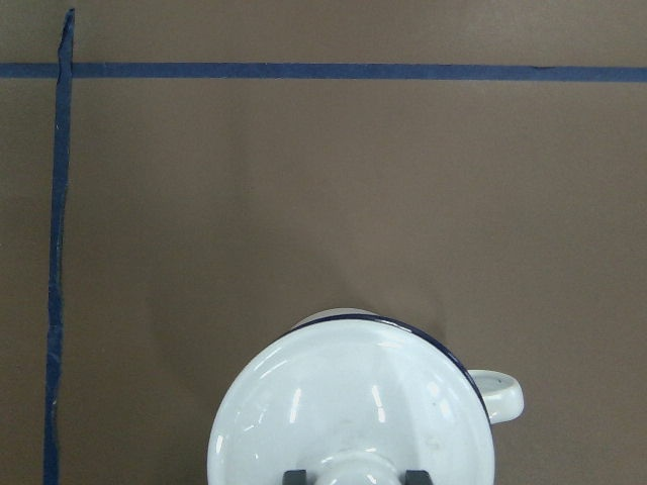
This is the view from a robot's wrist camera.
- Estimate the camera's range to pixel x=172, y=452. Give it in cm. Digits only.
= 28.5
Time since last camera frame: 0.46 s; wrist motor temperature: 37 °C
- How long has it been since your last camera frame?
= It has been 0.46 s since my last camera frame.
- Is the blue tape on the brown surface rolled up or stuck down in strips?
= Stuck down in strips
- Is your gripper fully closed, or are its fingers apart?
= Its fingers are apart, on either side of a round white knob.
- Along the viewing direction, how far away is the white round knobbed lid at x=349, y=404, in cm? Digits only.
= 17.3
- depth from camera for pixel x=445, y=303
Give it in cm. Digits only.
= 28.9
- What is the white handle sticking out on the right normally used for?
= Holding or lifting the container
